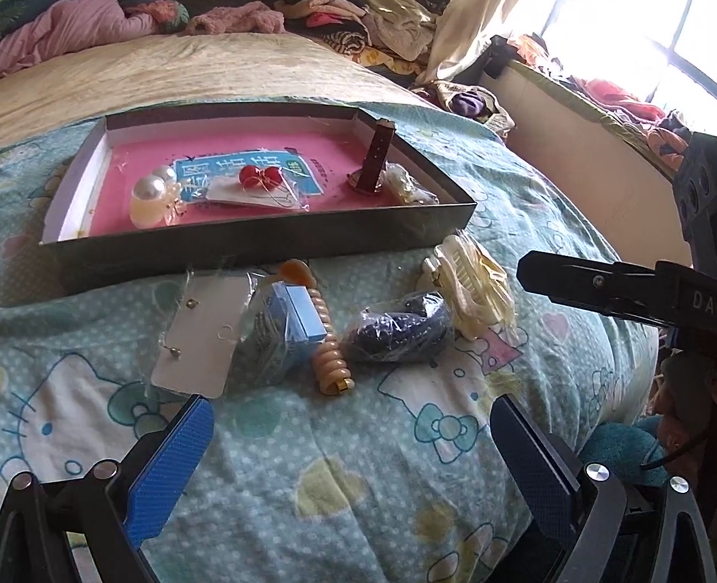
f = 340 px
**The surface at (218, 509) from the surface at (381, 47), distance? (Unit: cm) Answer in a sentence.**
The distance from the surface at (218, 509) to the surface at (381, 47) is 188.6 cm.

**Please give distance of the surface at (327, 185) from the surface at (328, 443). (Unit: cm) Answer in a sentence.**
The surface at (327, 185) and the surface at (328, 443) are 21.6 cm apart.

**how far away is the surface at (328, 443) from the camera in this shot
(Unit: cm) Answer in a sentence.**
Measured from the camera, the surface at (328, 443) is 14.7 cm away.

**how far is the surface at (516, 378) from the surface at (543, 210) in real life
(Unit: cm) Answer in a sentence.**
From the surface at (543, 210) to the surface at (516, 378) it is 29.1 cm.

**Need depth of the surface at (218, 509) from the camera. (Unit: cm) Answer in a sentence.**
Looking through the camera, the surface at (218, 509) is about 11.0 cm away.

